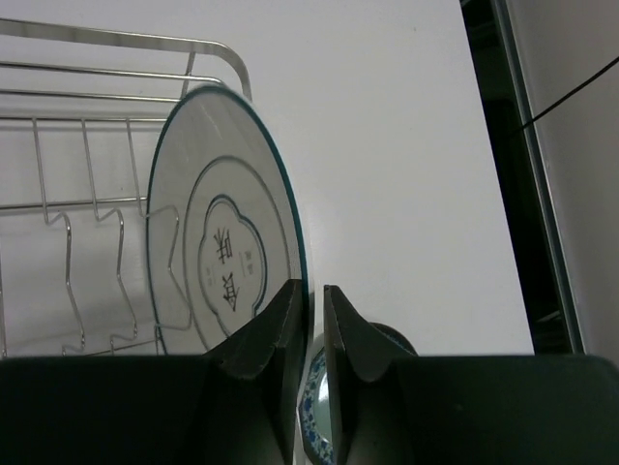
Of the blue plate at (312, 396) and the surface at (21, 223), the camera is farther from the blue plate at (312, 396).
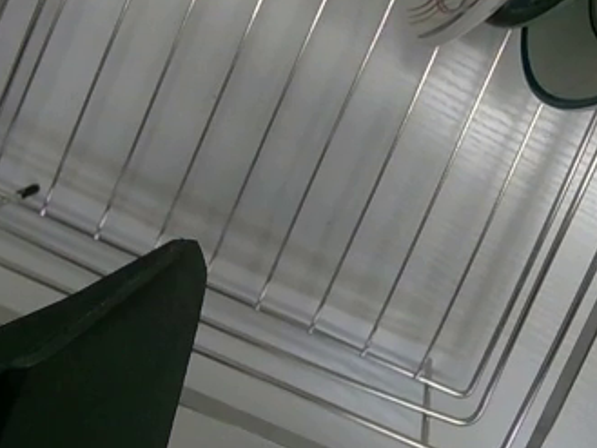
Of the surface at (577, 42) and the surface at (51, 318), the camera is farther from the surface at (577, 42).
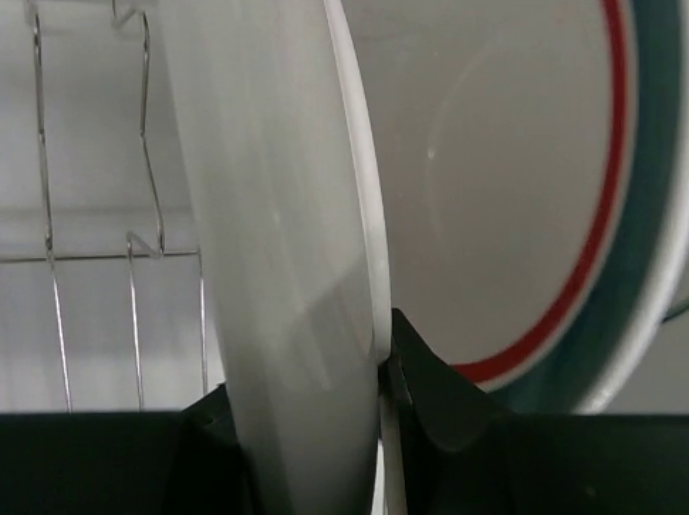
Of the white plate at (279, 203) and the surface at (652, 382), the camera is farther from the surface at (652, 382).
